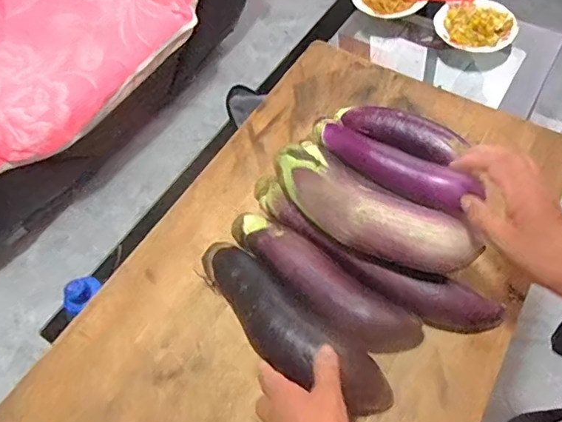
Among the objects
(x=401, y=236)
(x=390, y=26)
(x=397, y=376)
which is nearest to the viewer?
(x=401, y=236)

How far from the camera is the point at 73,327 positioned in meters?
0.596

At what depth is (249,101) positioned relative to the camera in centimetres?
112.5

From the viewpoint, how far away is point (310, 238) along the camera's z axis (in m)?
0.574

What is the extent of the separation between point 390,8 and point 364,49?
0.158m

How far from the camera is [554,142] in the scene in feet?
2.044

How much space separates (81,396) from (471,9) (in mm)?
1120

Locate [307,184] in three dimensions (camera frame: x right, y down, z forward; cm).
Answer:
(3.1, -3.0, 53.8)

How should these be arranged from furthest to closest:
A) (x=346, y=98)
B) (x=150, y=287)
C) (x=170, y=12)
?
(x=170, y=12) > (x=346, y=98) > (x=150, y=287)

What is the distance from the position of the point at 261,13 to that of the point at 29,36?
0.810 meters

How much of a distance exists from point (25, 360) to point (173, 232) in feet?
3.359

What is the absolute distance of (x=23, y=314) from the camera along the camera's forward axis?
4.909 feet

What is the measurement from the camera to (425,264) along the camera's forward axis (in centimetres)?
48.2

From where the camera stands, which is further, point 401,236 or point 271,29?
point 271,29

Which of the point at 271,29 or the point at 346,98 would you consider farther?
the point at 271,29

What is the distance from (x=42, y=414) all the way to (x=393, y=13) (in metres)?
1.091

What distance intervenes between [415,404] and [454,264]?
149mm

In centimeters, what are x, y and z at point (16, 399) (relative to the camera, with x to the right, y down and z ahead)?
(-26.9, 19.0, 56.8)

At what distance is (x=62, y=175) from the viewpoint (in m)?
1.492

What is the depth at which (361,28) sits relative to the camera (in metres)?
1.294

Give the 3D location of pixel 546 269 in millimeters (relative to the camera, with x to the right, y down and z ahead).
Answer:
(213, 47, 384)

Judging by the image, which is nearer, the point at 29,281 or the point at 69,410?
the point at 69,410

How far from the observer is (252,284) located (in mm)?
537
